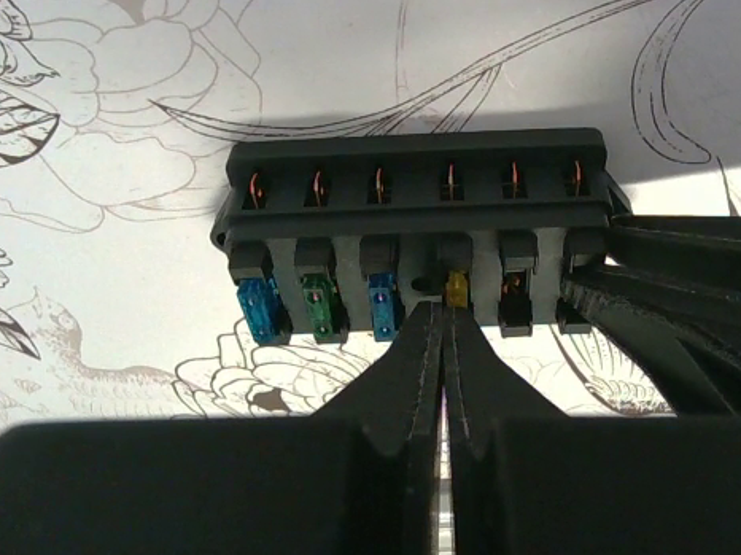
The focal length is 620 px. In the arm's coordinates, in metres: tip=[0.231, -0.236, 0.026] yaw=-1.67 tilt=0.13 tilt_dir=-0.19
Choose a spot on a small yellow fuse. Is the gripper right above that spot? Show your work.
Small yellow fuse: pixel (455, 287)
Where the gripper would land: (425, 290)
Gap right in the picture ≈ 0.007 m
Gap up in the picture ≈ 0.007 m
Picture right, in the arm's axes = (cos(yaw), sin(yaw)) = (cos(-1.67), sin(-1.67)) = (-0.099, -0.995)
Picture up, in the arm's axes = (-sin(yaw), cos(yaw)) = (0.995, -0.099)
Move = gap right × picture right + gap up × picture up = 0.007 × (-0.099, -0.995) + 0.007 × (0.995, -0.099) = (0.006, -0.008) m
Goal = tip + move = (0.231, -0.236) + (0.006, -0.008) = (0.237, -0.244) m
Length of the move = √(0.006² + (-0.008)²) = 0.010 m
Lined up (within 0.02 m)? 0.010 < 0.02, so yes
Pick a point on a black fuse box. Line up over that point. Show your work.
Black fuse box: pixel (418, 183)
Where the gripper would land: (425, 290)
Gap right in the picture ≈ -0.001 m
Gap up in the picture ≈ 0.022 m
Picture right, in the arm's axes = (cos(yaw), sin(yaw)) = (cos(-1.67), sin(-1.67)) = (-0.099, -0.995)
Picture up, in the arm's axes = (-sin(yaw), cos(yaw)) = (0.995, -0.099)
Move = gap right × picture right + gap up × picture up = -0.001 × (-0.099, -0.995) + 0.022 × (0.995, -0.099) = (0.022, -0.001) m
Goal = tip + move = (0.231, -0.236) + (0.022, -0.001) = (0.253, -0.237) m
Length of the move = √(0.022² + (-0.001)²) = 0.022 m
Already lined up (within 0.02 m)? 0.022 ≥ 0.02, so no
